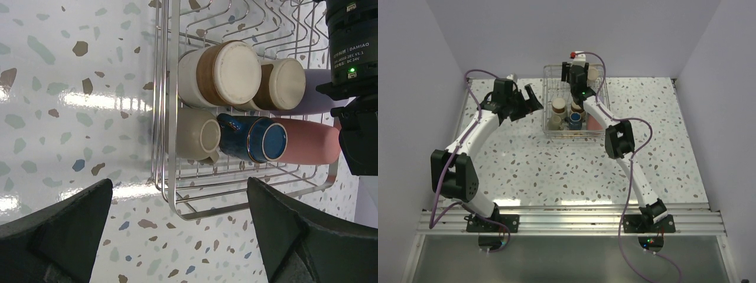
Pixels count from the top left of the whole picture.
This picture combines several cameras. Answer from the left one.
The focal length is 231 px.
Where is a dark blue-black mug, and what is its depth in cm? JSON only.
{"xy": [260, 139], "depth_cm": 28.4}
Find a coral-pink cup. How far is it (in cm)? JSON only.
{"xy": [313, 144], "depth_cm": 31.6}
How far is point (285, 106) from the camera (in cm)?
29.2
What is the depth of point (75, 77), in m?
0.26
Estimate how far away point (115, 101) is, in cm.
28.7
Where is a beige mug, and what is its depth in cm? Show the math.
Pixel: (198, 135)
Edge pixels: (195, 160), (200, 109)
Size in pixels = √((200 − 195)² + (160 − 109)²) = 51 px
Physical size ≈ 6.1 cm
Depth = focal length × physical size / size in pixels = 231 × 6.1 / 51 = 27.6 cm
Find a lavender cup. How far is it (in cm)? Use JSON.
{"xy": [311, 102], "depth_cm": 32.9}
